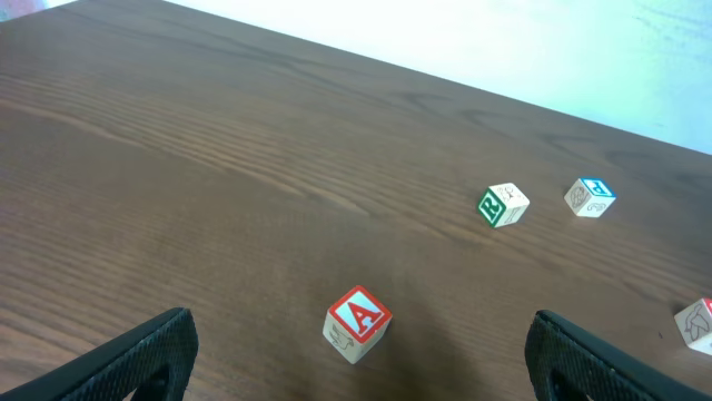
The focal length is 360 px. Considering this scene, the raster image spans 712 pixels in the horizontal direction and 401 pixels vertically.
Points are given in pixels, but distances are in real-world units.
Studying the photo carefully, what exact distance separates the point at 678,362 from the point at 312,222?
0.304m

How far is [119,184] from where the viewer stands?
11.67 inches

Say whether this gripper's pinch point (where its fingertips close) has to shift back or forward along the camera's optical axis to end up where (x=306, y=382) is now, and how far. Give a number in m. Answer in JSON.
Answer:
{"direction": "forward", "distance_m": 0.119}

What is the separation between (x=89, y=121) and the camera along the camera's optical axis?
34.5cm

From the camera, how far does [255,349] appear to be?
8.78 inches

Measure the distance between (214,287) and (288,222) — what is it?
8.0cm

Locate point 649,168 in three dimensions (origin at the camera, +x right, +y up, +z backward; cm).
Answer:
(39.8, 4.5, -49.1)

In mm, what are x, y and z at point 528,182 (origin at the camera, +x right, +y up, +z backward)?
(194, 22, -413)

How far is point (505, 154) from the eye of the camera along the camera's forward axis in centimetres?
44.5

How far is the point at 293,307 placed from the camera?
247mm

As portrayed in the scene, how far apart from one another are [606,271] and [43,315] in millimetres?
433

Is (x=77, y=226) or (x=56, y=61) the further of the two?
(x=56, y=61)

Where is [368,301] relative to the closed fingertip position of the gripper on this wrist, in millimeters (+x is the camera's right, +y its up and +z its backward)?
(7, -29, -132)

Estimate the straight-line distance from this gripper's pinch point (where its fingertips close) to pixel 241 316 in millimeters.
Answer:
165

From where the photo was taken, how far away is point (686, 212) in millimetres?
429

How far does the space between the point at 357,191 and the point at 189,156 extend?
0.160m

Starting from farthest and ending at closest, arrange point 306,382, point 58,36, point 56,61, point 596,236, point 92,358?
point 58,36
point 56,61
point 596,236
point 306,382
point 92,358

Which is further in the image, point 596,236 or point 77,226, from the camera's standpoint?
point 596,236

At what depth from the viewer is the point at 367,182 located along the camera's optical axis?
357 mm

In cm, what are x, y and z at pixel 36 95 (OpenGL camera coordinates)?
(-32.5, 10.7, -35.9)

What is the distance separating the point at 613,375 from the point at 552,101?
614 millimetres

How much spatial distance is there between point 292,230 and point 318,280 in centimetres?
5.1

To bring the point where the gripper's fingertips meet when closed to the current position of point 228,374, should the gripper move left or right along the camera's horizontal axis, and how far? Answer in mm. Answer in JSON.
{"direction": "left", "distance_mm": 75}

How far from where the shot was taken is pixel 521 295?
0.292 m

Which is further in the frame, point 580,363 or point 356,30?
point 356,30

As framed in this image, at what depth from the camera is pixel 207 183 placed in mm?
316

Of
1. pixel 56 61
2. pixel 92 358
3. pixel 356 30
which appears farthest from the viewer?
pixel 356 30
